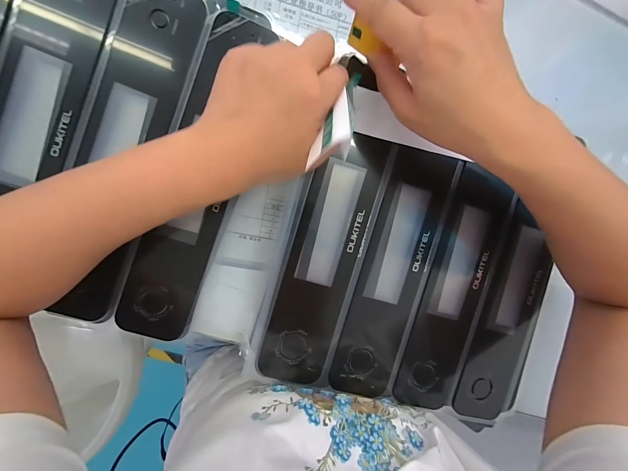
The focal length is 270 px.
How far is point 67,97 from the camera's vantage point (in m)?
0.24

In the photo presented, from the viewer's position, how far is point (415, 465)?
0.19 meters

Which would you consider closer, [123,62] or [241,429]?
[241,429]

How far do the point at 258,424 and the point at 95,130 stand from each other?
0.28 m

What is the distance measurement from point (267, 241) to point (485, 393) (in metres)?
0.29

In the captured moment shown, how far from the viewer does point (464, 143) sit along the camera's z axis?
0.19m

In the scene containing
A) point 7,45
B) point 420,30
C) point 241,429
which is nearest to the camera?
point 420,30

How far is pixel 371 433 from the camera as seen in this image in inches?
8.84

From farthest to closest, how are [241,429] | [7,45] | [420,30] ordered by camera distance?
1. [7,45]
2. [241,429]
3. [420,30]

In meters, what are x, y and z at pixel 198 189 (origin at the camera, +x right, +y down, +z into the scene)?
(-0.080, -0.032, 0.188)

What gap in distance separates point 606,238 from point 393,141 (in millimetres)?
179

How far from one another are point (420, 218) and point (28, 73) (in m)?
0.37

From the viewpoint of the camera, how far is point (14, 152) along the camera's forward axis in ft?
0.77

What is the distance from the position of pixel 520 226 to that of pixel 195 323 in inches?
13.95

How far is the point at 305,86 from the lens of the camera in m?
0.17

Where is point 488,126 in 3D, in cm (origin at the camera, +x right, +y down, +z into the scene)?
(11.3, -7.1, 17.6)

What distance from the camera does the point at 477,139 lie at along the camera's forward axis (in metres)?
0.18

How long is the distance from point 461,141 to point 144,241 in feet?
0.93

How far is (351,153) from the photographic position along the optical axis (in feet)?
0.85

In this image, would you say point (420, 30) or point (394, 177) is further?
point (394, 177)

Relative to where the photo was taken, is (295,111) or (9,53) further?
(9,53)

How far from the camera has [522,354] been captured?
0.994ft

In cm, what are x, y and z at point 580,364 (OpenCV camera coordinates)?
(22.1, 10.7, 22.4)
